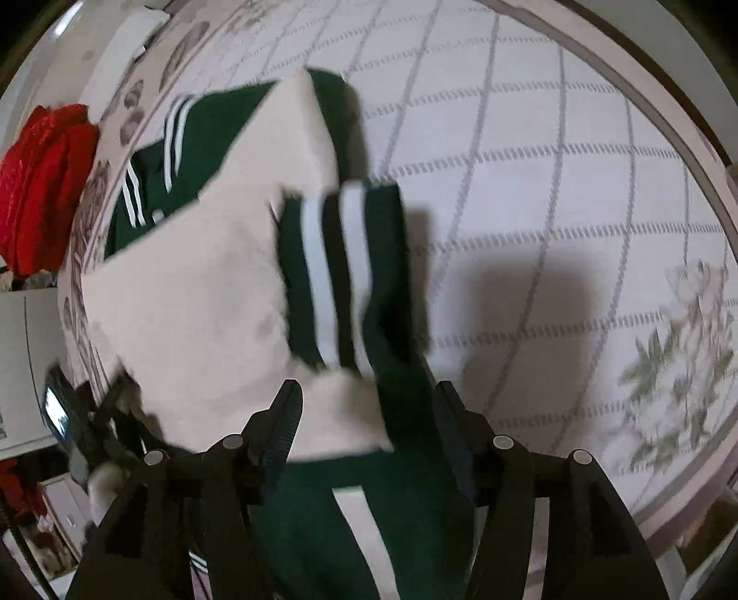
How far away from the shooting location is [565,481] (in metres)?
0.054

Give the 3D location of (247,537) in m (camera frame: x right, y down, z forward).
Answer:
(-0.024, 0.044, 0.039)

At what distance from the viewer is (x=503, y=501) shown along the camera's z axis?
0.161ft

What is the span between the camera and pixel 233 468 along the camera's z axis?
61mm

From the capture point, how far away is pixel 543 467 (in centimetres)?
6.2

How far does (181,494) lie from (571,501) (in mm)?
103

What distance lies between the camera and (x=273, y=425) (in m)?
0.081

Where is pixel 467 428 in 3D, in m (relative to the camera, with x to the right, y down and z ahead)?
(0.031, 0.035, 0.079)

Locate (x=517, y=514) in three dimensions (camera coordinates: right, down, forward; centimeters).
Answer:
(3.3, 4.4, 4.4)

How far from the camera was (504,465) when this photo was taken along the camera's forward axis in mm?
61

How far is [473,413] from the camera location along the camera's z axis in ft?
0.277

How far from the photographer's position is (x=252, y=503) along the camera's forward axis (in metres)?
0.061

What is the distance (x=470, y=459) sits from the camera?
0.224ft
